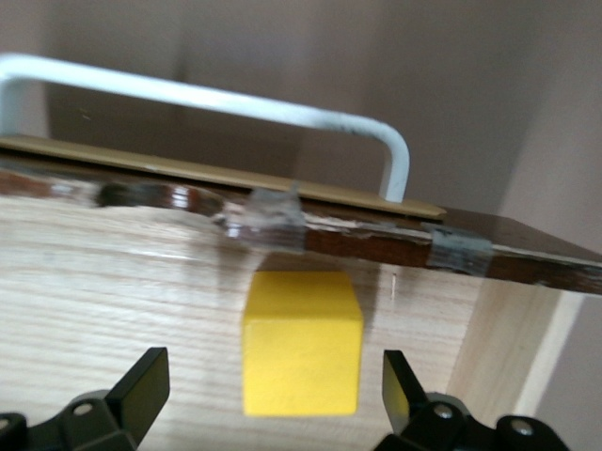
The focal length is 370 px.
The yellow block @ column 301, row 344 — how much sideways and how much up or down to line up (centimetres)? Just the number. Positive means right and down. [1.0, -1.4]
At what distance from the camera does the yellow block @ column 301, row 344 appear (centimetres)? Just the number. 14.8
